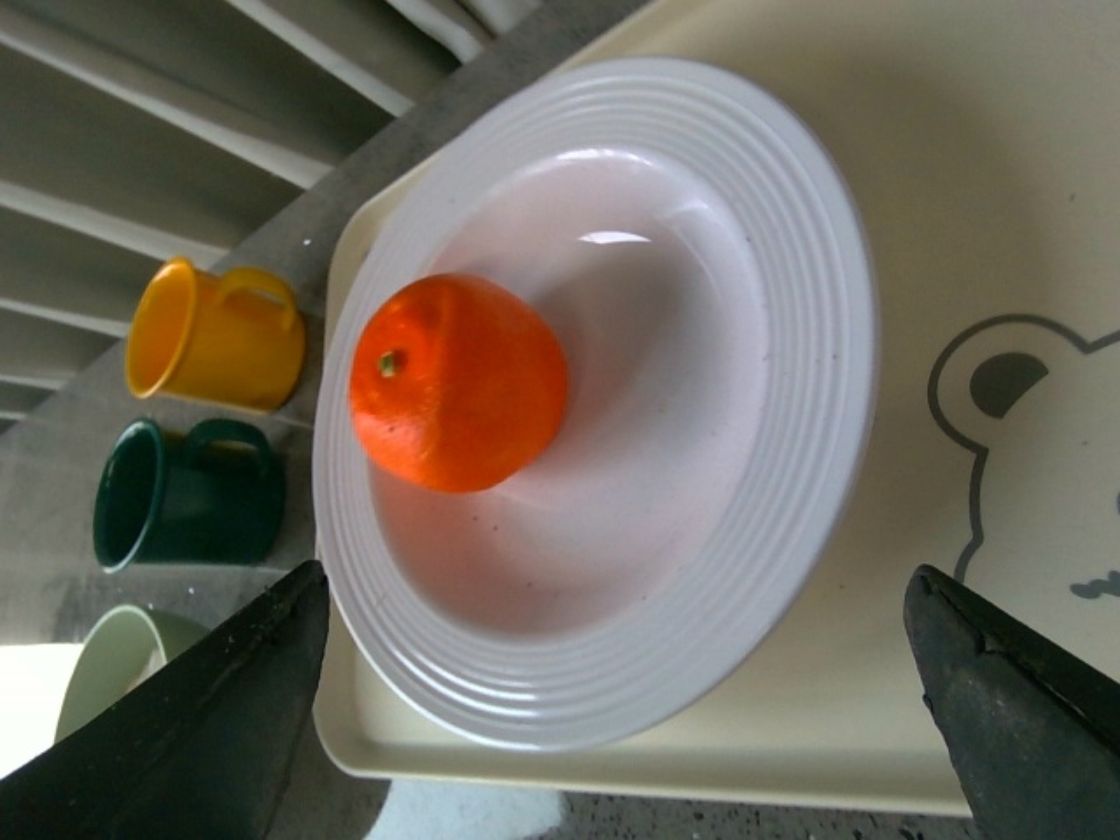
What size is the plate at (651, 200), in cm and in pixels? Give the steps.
Actual span ≈ 20.7 cm
Edges: (441, 724), (747, 83)
Span in pixels = √((747 − 441)² + (724 − 83)²) = 710 px
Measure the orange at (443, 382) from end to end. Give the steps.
Actual span ≈ 7.2 cm
Edges: (350, 382), (566, 382)
Span in pixels = 566 − 350 = 216 px
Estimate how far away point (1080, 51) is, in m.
0.173
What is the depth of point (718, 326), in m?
0.217
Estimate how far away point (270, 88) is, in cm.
38.6
